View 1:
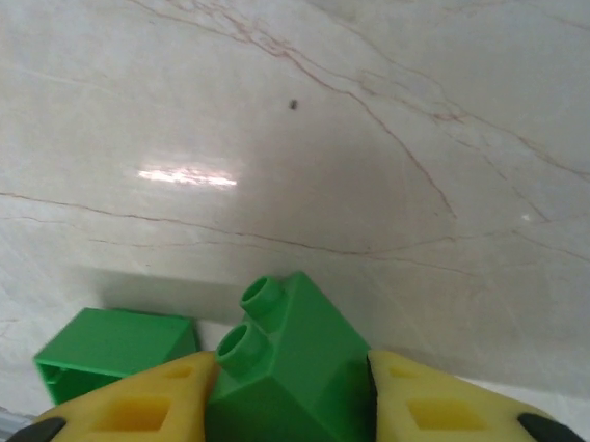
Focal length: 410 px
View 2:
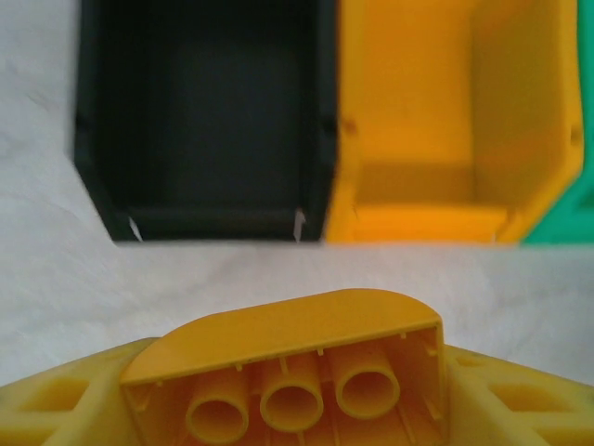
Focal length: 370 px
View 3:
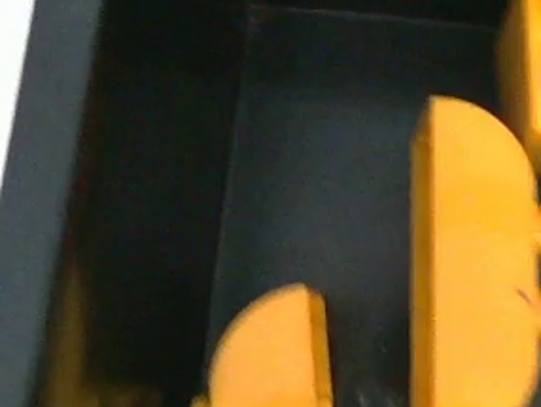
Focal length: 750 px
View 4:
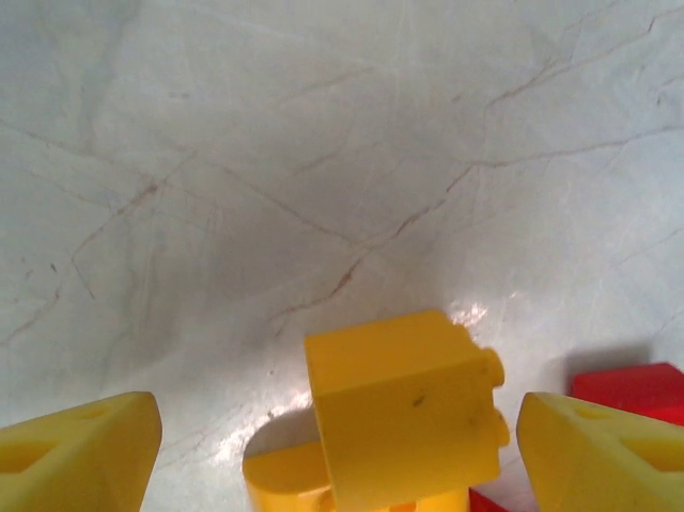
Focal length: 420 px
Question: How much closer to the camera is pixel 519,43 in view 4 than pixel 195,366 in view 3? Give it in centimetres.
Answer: 5.3 cm

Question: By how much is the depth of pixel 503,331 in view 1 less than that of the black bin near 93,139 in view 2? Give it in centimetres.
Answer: 7.3 cm

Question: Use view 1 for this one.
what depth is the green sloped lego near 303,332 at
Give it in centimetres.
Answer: 8.3 cm

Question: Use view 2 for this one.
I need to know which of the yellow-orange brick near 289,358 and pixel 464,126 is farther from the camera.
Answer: Pixel 464,126

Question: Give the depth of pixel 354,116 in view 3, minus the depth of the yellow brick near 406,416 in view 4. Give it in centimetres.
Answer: 8.4 cm

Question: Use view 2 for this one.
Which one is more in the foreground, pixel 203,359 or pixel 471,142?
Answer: Pixel 203,359

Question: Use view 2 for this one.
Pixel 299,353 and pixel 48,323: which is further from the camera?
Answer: Pixel 48,323

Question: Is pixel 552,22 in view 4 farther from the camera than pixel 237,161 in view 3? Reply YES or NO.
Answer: NO

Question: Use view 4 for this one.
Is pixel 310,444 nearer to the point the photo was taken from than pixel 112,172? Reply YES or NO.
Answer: NO

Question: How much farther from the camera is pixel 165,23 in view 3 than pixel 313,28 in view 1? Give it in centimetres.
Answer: 5.8 cm

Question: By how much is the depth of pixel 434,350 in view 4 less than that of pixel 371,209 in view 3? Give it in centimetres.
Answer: 7.2 cm

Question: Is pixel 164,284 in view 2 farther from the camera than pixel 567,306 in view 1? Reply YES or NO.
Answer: YES

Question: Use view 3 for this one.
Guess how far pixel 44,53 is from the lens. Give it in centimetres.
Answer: 10.5 cm

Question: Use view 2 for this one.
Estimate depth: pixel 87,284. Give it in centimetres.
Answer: 23.4 cm

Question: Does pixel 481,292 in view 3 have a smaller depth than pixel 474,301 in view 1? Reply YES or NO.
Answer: NO

